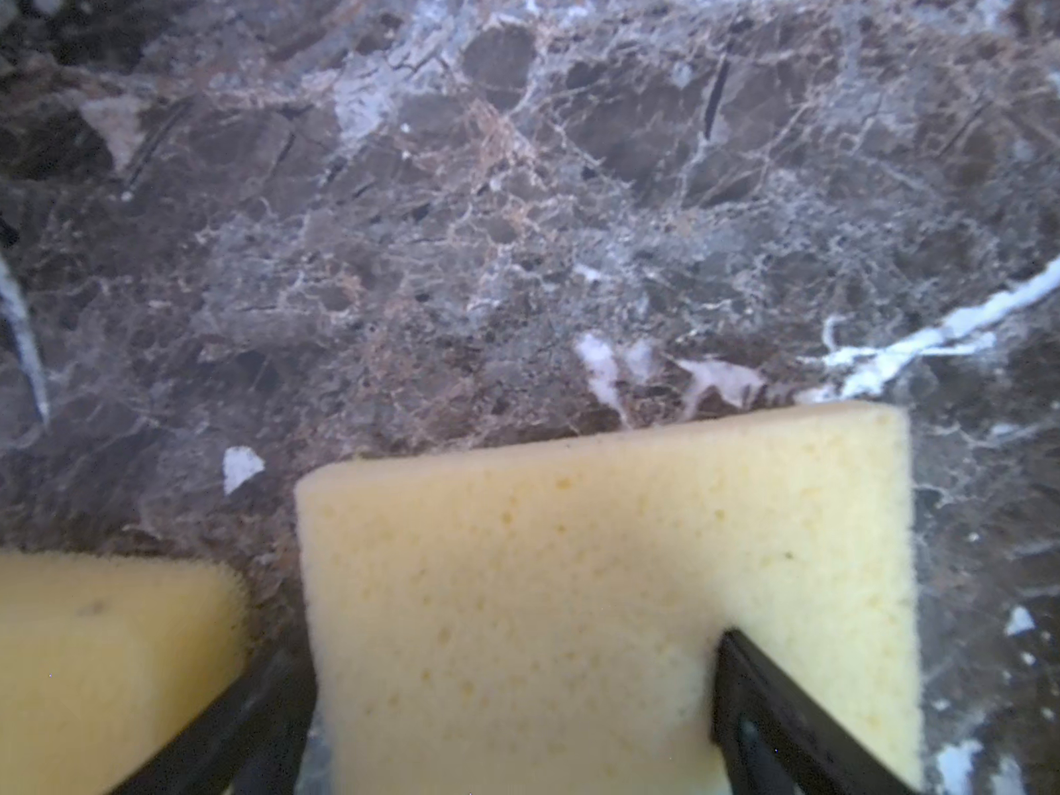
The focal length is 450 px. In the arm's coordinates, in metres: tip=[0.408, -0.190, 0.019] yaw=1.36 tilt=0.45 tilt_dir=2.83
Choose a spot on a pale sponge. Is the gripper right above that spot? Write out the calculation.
Pale sponge: at (605, 565)
Spot straight below the gripper: (511, 649)
Offset right in the image ≈ 0.016 m
Offset up in the image ≈ 0.023 m
Image right, in the arm's axes = (cos(yaw), sin(yaw)) = (cos(1.36), sin(1.36)) = (0.209, 0.978)
Image up, in the arm's axes = (-sin(yaw), cos(yaw)) = (-0.978, 0.209)
Move = offset right × image right + offset up × image up = 0.016 × (0.209, 0.978) + 0.023 × (-0.978, 0.209) = (-0.019, 0.020) m
Target = tip + move = (0.408, -0.190) + (-0.019, 0.020) = (0.389, -0.170) m
Distance to move = √((-0.019)² + 0.020²) = 0.028 m
Lined up (within 0.02 m)? 0.028 ≥ 0.02, so no
